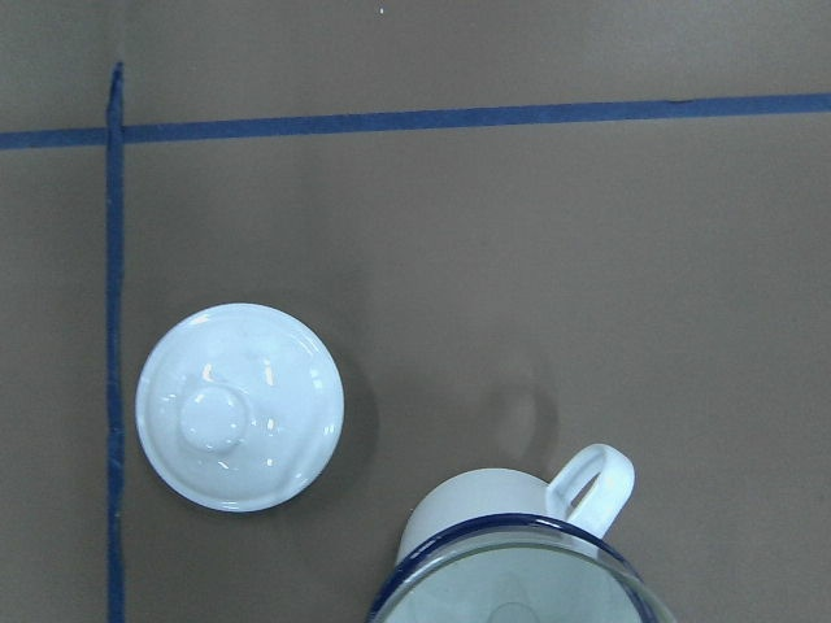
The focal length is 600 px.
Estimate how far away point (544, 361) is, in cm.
31.3
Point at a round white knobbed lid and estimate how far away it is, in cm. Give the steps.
Position in the image: (240, 392)
Edges: (136, 407), (342, 407)
Size in pixels = 342 − 136 = 206 px
Real size ≈ 10.4 cm
Distance from the camera = focal length × real size / size in pixels = 600 × 10.4 / 206 = 30.3 cm
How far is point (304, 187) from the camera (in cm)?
32.2
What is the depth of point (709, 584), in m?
0.306
